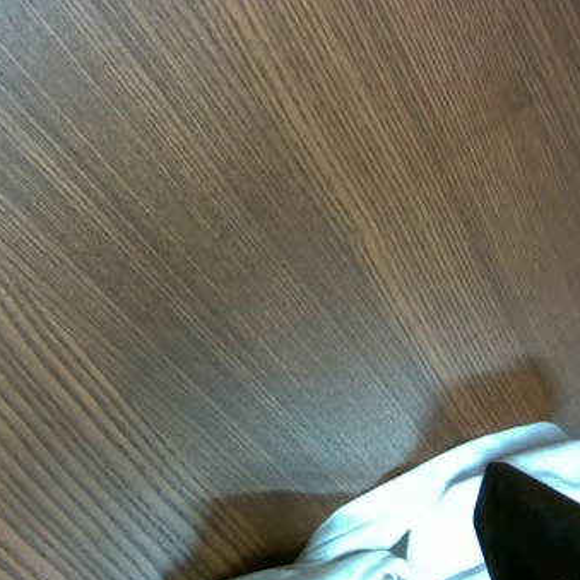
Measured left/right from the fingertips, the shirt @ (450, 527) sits 5.0 inches to the right.
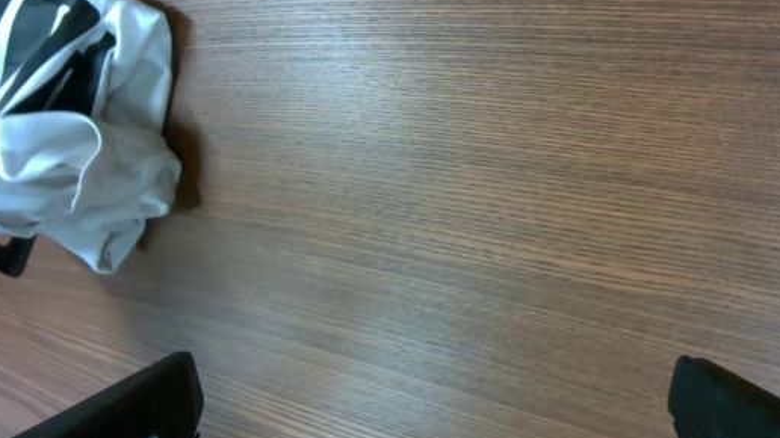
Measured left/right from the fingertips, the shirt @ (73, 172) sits 8.9 inches to the left.
